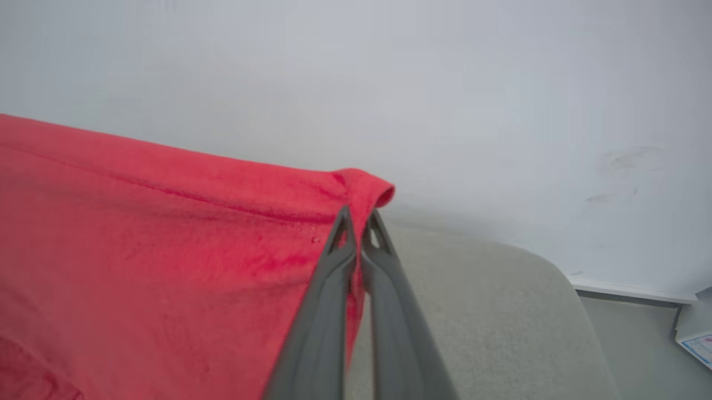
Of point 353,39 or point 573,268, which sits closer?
point 353,39

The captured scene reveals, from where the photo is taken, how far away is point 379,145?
0.488 meters

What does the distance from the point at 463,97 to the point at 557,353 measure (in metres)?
0.363

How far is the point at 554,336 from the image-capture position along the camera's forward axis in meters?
0.338

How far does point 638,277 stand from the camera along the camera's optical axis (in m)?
0.655

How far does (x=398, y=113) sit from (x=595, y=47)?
0.270 metres

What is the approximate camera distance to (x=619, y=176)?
0.466 metres

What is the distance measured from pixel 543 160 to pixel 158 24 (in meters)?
0.655

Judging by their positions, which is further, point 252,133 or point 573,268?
point 573,268

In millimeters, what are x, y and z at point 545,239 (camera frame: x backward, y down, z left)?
(-601, 95, -426)

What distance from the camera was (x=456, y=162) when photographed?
49.2 centimetres

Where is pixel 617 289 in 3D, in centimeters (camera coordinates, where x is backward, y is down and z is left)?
(-69.9, 24.9, -70.0)

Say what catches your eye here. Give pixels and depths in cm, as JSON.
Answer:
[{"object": "pale wall", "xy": [472, 84], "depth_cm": 39.6}]

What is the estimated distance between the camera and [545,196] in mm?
519

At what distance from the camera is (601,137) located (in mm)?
422

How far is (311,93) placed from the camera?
1.438 ft

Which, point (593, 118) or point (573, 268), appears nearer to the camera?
point (593, 118)

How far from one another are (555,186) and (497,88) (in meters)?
0.241
